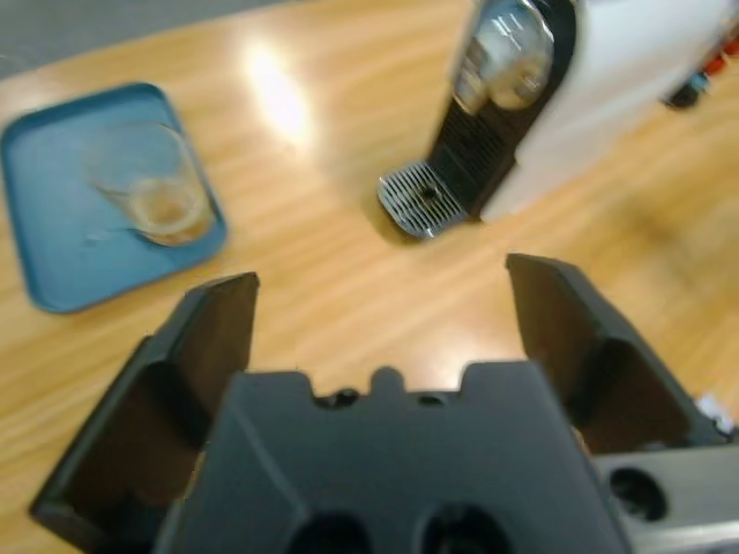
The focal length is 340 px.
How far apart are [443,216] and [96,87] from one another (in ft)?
1.352

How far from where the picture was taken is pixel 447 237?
0.370m

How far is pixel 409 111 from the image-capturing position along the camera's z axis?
0.426m

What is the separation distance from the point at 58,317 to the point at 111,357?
5.9 cm

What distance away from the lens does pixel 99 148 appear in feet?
1.130

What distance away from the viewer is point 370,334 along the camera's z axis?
0.321 meters

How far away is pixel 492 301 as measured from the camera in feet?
1.151

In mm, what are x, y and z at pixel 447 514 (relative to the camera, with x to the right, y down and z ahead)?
(8, 26, 41)

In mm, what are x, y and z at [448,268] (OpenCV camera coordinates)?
(74, -32, 357)

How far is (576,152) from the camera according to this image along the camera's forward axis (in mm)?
329

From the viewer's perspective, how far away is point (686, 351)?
36.4 cm

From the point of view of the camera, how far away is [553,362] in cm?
9.1

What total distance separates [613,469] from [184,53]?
21.69 inches

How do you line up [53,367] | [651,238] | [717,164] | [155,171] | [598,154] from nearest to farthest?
[53,367], [155,171], [598,154], [651,238], [717,164]

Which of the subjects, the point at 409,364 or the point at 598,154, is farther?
the point at 598,154

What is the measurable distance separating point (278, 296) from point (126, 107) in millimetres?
276

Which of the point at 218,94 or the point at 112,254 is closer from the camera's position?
the point at 112,254

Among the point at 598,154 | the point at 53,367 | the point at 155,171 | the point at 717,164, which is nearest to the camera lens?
the point at 53,367

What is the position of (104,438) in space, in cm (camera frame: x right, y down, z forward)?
(-4.8, 2.4, 5.9)

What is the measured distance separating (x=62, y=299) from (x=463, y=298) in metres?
0.361

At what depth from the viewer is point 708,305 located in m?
0.389

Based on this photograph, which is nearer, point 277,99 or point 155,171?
point 155,171

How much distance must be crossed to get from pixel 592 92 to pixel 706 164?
15.92 inches
